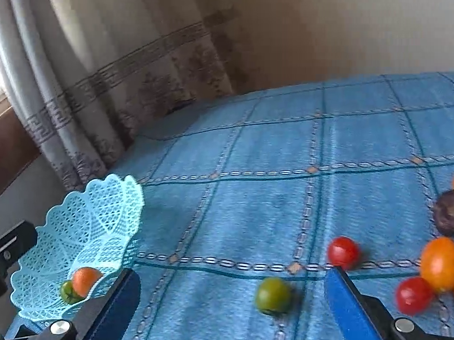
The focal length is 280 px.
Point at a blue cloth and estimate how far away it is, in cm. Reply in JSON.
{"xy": [324, 152], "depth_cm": 32.0}
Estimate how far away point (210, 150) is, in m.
0.41
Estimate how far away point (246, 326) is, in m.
0.20
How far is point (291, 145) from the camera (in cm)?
35.2
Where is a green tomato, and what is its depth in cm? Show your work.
Location: (273, 295)
Opposite edges: (255, 292), (292, 300)
Size in the image = √((292 − 255)² + (300 − 292)²) = 38 px
True size ≈ 2.8 cm
Depth = focal length × true size ÷ size in the image = 280 × 2.8 ÷ 38 = 20.6 cm
